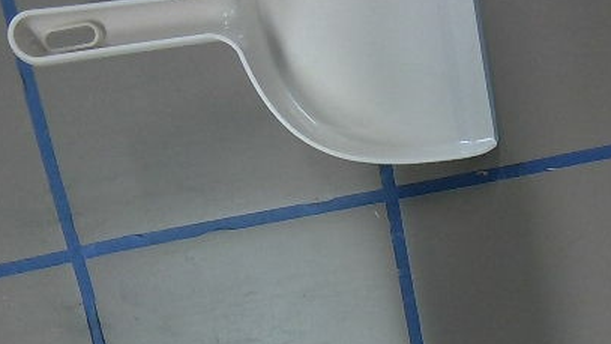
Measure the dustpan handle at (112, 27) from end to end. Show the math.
Physical span ≈ 13.1 cm
Edges: (10, 40), (235, 13)
Span in the image = √((235 − 10)² + (40 − 13)²) = 227 px
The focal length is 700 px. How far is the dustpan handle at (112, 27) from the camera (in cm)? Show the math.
Distance = focal length × physical span ÷ span in the image = 700 × 13.1 ÷ 227 = 40.4 cm
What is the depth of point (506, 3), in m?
0.50
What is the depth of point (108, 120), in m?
0.51
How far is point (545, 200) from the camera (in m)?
0.52
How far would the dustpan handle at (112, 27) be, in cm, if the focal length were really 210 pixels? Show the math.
Distance = focal length × physical span ÷ span in the image = 210 × 13.1 ÷ 227 = 12.1 cm
